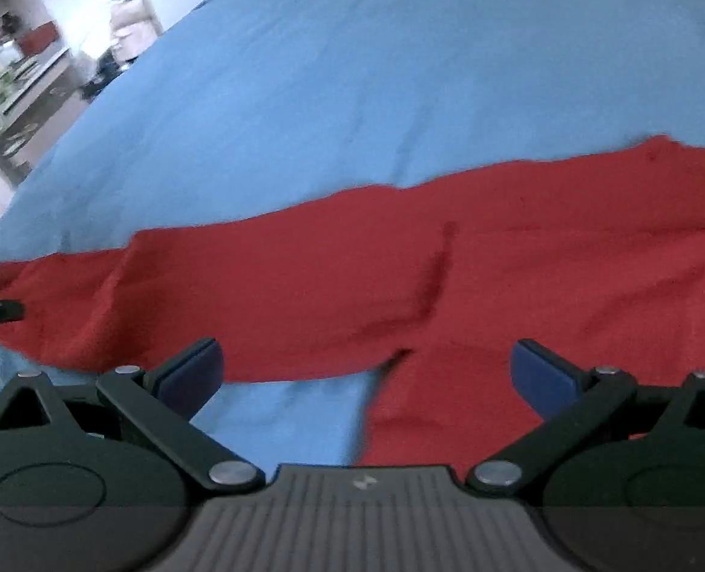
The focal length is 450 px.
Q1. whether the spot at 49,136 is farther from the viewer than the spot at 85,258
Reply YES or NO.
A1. YES

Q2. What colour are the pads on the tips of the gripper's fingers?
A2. The pads are dark blue.

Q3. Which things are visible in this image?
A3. The image shows a red garment on a blue cloth surface, parts of a black and grey gripper, and a blurred, cluttered background in the upper left corner.

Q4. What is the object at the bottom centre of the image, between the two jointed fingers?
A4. It is the ridged body of a robotic gripper.

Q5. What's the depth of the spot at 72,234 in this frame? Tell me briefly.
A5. Depth: 38.5 centimetres.

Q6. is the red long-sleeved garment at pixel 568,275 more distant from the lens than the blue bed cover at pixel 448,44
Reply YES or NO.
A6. NO

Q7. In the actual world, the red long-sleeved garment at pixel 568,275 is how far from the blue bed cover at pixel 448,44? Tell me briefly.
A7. Roughly 32.2 centimetres.

